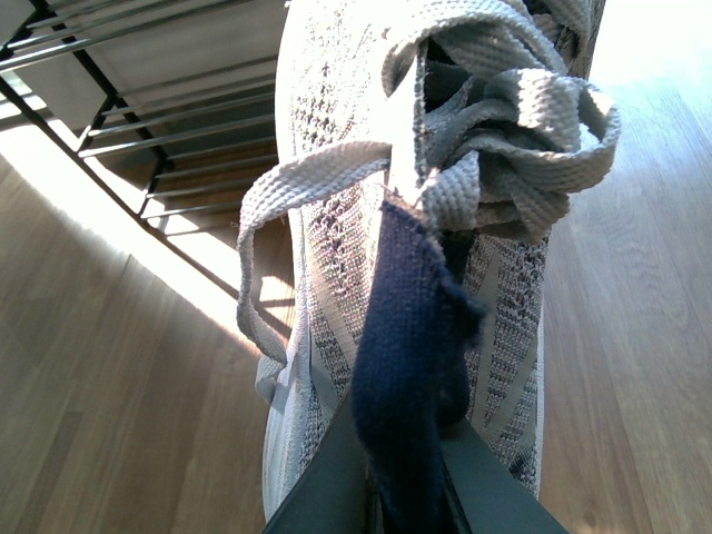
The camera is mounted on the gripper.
### Give the depth of the surface at (474, 170) relative to the camera. (in cm) Just the number.
6.3

### How far away does the surface at (643, 238) sit from the point where this was shot? (in cm) Just the number.
59.5

### Ranking the surface at (161, 462) and the surface at (688, 478) by distance from the camera, which comes out farther?
surface at (161, 462)

### From where this photo was taken, how far away is the surface at (453, 442)? (in cm) Just the number.
6.9

### Along the viewing direction, how far away is the surface at (322, 349)? (in cm) Just the number.
11.0

### Is the surface at (498, 284) in excess of 6cm from the lens? (yes/no)
yes

### How far would I have to move to get from the surface at (161, 462) to the surface at (453, 442) in a straight line? (in cm) Just the number.
61.0

### distance the surface at (474, 170) and the surface at (498, 284)
(in cm) Just the number.
4.2

